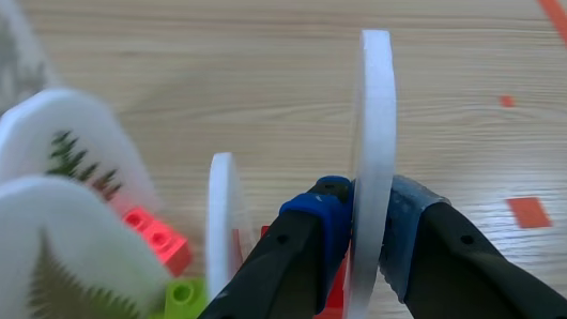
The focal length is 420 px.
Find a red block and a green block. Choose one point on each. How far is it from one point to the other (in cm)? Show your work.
Red block: at (155, 234), depth: about 17.8 cm
Green block: at (178, 307), depth: about 16.0 cm
Offset across the image: about 3.0 cm
Depth offset = 17.8 - 16.0 = 1.8 cm
Distance = sqrt(offset across the image^2 + depth offset^2) = sqrt(3.0^2 + 1.8^2) = 3.5 cm
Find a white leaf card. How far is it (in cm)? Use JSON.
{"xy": [370, 126], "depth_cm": 10.7}
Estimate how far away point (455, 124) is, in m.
0.271
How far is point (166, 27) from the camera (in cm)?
30.5
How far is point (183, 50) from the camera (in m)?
0.290
